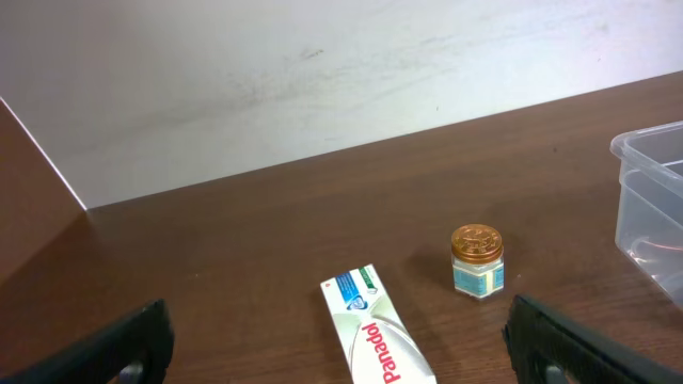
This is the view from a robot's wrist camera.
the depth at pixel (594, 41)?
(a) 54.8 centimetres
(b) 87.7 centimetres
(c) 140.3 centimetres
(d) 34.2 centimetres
a

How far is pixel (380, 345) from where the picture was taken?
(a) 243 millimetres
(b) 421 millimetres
a

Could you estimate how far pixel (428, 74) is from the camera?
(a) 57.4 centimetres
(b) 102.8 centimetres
a

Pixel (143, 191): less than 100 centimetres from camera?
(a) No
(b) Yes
b

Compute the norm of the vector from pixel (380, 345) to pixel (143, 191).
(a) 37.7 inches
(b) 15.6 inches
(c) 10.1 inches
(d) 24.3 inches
d

